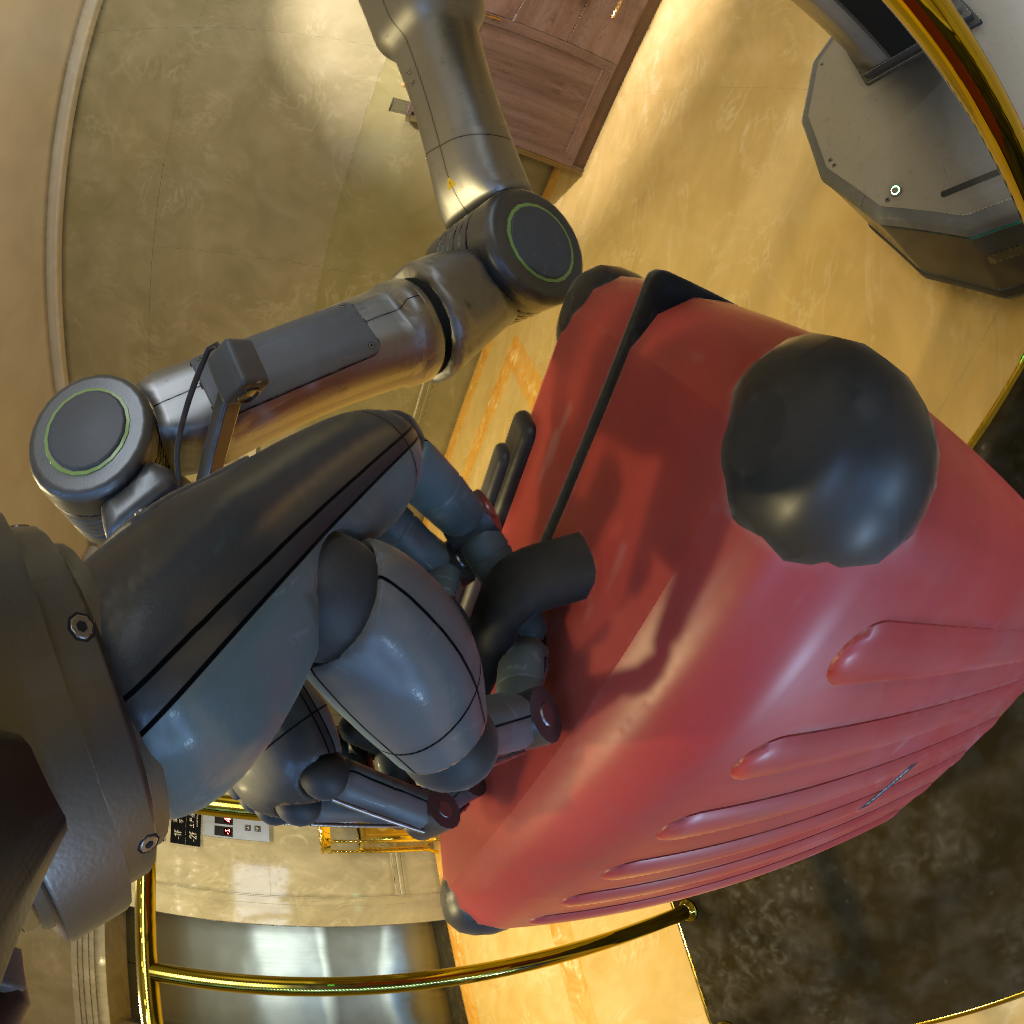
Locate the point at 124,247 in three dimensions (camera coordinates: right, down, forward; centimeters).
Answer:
(-230.0, -157.0, 197.9)

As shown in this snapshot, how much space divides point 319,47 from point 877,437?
3.01 m

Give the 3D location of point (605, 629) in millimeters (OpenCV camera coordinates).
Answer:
(28, 36, 144)

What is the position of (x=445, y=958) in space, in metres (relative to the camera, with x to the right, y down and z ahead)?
(-0.444, 2.979, 2.308)

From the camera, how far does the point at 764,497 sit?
9.2cm

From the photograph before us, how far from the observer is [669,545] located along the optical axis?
0.400 feet

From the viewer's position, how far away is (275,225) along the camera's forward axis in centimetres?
221.9

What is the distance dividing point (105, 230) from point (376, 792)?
3.40 meters

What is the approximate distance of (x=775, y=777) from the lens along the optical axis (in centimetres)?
14.2

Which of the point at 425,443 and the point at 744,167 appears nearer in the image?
the point at 425,443

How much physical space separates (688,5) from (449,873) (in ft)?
8.64

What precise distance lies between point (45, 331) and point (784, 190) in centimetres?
386.2

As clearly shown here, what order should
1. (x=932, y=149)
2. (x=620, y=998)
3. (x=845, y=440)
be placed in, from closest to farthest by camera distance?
1. (x=845, y=440)
2. (x=932, y=149)
3. (x=620, y=998)

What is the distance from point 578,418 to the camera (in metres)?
0.20

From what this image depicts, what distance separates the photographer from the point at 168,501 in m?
0.07

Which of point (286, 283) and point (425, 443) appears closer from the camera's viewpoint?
point (425, 443)

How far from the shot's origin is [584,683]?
149 millimetres

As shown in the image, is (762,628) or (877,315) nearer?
(762,628)

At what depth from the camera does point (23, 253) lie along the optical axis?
150.4 cm

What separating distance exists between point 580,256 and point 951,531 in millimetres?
353

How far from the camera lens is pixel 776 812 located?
16.2cm

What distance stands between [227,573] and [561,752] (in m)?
0.13

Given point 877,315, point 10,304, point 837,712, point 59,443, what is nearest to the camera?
point 837,712
